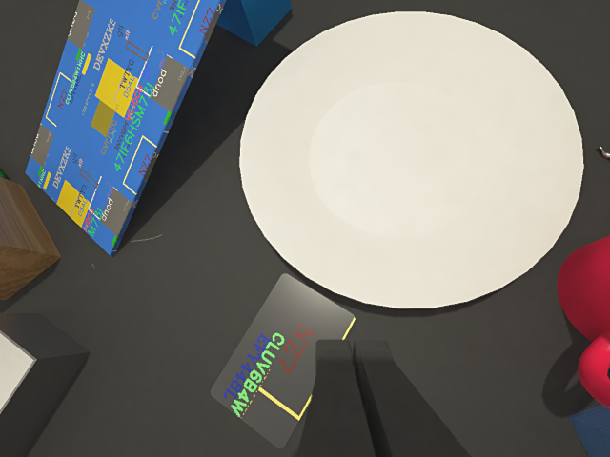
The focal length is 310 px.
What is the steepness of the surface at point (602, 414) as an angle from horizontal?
90 deg
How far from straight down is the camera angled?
17 deg
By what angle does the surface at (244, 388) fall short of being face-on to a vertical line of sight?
0 deg
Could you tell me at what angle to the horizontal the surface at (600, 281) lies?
86 deg
